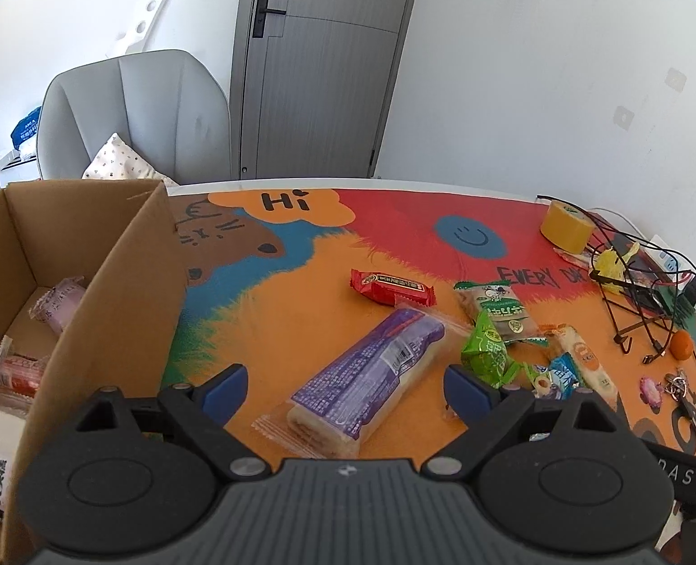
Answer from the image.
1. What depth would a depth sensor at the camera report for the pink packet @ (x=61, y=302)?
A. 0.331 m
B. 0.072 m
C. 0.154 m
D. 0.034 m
C
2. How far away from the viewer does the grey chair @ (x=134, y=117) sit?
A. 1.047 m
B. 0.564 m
B
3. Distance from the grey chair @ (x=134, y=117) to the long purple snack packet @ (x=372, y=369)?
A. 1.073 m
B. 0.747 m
B
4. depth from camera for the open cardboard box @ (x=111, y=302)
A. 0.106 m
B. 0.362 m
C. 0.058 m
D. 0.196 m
A
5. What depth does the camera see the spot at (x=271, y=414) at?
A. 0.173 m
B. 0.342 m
A
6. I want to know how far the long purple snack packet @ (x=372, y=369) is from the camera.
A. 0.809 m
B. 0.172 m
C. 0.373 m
B
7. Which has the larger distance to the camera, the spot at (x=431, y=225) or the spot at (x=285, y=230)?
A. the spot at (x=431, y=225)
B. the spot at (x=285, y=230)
A
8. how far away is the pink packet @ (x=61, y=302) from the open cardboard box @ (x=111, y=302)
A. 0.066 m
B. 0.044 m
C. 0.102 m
C
